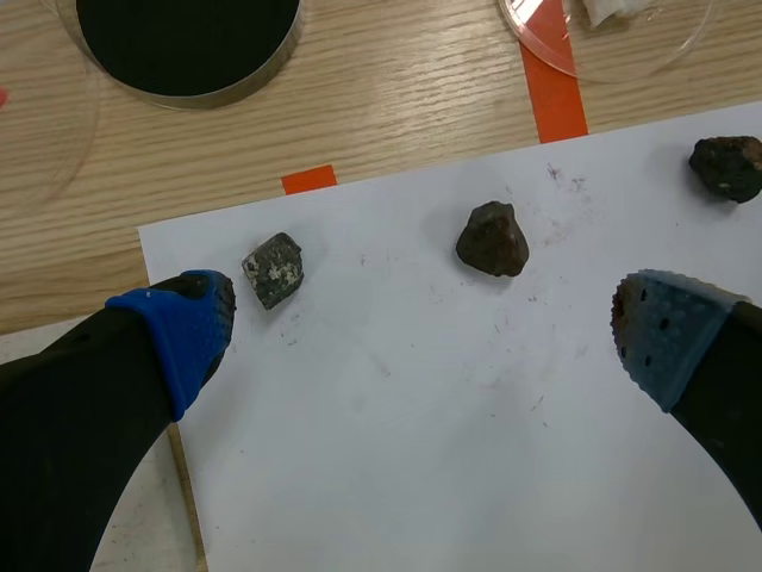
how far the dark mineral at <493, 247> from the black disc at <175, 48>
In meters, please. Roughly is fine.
0.14 metres.
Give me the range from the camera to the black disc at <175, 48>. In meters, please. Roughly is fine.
0.17 metres.
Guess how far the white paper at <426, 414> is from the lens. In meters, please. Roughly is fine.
0.18 metres.
